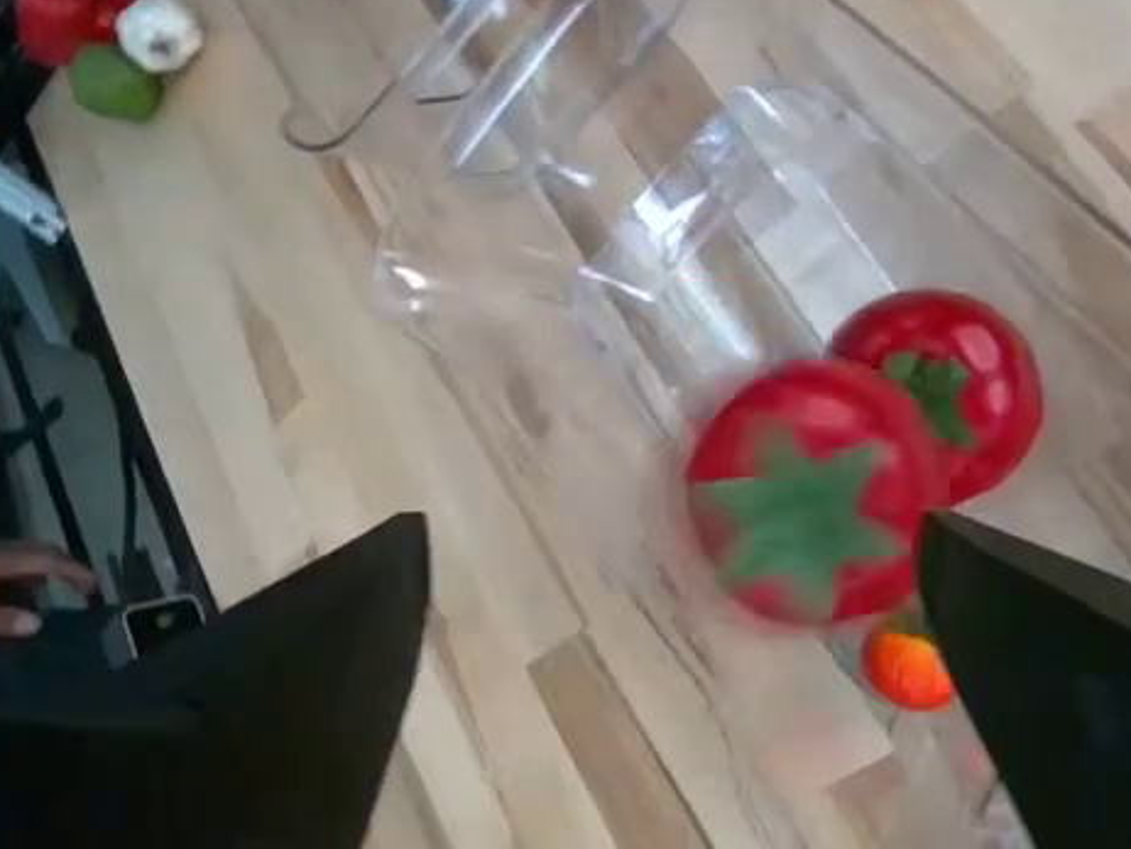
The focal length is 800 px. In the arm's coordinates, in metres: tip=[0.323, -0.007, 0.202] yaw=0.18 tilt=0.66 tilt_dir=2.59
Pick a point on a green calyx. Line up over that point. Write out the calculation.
Green calyx: at (931, 380)
Spot straight below the gripper: (888, 503)
Offset right in the image ~ 0.010 m
Offset up in the image ~ 0.036 m
Image right, in the arm's axes = (cos(yaw), sin(yaw)) = (cos(0.18), sin(0.18)) = (0.984, 0.179)
Image up, in the arm's axes = (-sin(yaw), cos(yaw)) = (-0.179, 0.984)
Move = offset right * image right + offset up * image up = 0.010 * (0.984, 0.179) + 0.036 * (-0.179, 0.984) = (0.003, 0.037) m
Goal = tip + move = (0.323, -0.007) + (0.003, 0.037) = (0.326, 0.030) m
Length of the move = sqrt(0.003**2 + 0.037**2) = 0.037 m
Already lined up (within 0.02 m)? 0.037 >= 0.02, so no
